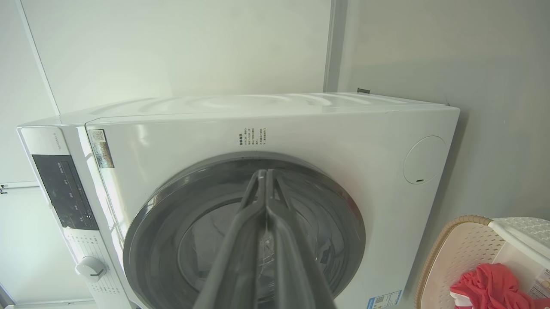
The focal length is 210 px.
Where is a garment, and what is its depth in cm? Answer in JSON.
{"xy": [487, 284], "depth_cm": 34.6}
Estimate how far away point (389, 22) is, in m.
0.68
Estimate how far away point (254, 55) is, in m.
0.89
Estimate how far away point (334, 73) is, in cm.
97.6
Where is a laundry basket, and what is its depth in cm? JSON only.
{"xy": [478, 240], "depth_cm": 36.1}
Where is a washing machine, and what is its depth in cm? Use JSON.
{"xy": [146, 163], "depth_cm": 36.8}
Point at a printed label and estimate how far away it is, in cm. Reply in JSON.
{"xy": [252, 135], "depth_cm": 38.3}
